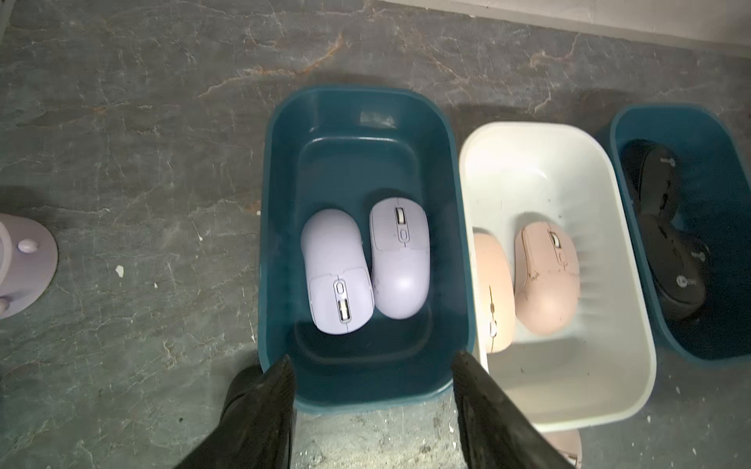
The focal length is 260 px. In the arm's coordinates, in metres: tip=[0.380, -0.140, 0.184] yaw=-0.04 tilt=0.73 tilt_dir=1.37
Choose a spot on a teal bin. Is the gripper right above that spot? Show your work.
Teal bin: at (361, 145)
Going straight down, the gripper lands at: (351, 327)
Gap right in the image ≈ 0.009 m
Gap up in the image ≈ 0.177 m
Image right, in the arm's axes = (cos(yaw), sin(yaw)) = (cos(-0.04), sin(-0.04)) = (0.999, -0.040)
Image up, in the arm's axes = (-sin(yaw), cos(yaw)) = (0.040, 0.999)
Move = gap right * image right + gap up * image up = 0.009 * (0.999, -0.040) + 0.177 * (0.040, 0.999) = (0.016, 0.176) m
Goal = tip + move = (0.380, -0.140) + (0.016, 0.176) = (0.396, 0.036) m
Length of the move = sqrt(0.016^2 + 0.176^2) = 0.177 m
Lined up (within 0.02 m)? 0.177 >= 0.02, so no
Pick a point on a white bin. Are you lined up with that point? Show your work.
White bin: at (536, 171)
Going straight down, the gripper lands at: (351, 327)
Gap right in the image ≈ 0.214 m
Gap up in the image ≈ 0.157 m
Image right, in the arm's axes = (cos(yaw), sin(yaw)) = (cos(-0.04), sin(-0.04)) = (0.999, -0.040)
Image up, in the arm's axes = (-sin(yaw), cos(yaw)) = (0.040, 0.999)
Move = gap right * image right + gap up * image up = 0.214 * (0.999, -0.040) + 0.157 * (0.040, 0.999) = (0.220, 0.148) m
Goal = tip + move = (0.380, -0.140) + (0.220, 0.148) = (0.600, 0.008) m
Length of the move = sqrt(0.220^2 + 0.148^2) = 0.265 m
Lined up (within 0.02 m)? 0.265 >= 0.02, so no
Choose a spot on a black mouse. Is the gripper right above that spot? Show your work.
Black mouse: at (679, 282)
Going straight down, the gripper lands at: (351, 327)
Gap right in the image ≈ 0.300 m
Gap up in the image ≈ 0.035 m
Image right, in the arm's axes = (cos(yaw), sin(yaw)) = (cos(-0.04), sin(-0.04)) = (0.999, -0.040)
Image up, in the arm's axes = (-sin(yaw), cos(yaw)) = (0.040, 0.999)
Move = gap right * image right + gap up * image up = 0.300 * (0.999, -0.040) + 0.035 * (0.040, 0.999) = (0.301, 0.023) m
Goal = tip + move = (0.380, -0.140) + (0.301, 0.023) = (0.681, -0.117) m
Length of the move = sqrt(0.301^2 + 0.023^2) = 0.302 m
Lined up (within 0.02 m)? 0.302 >= 0.02, so no
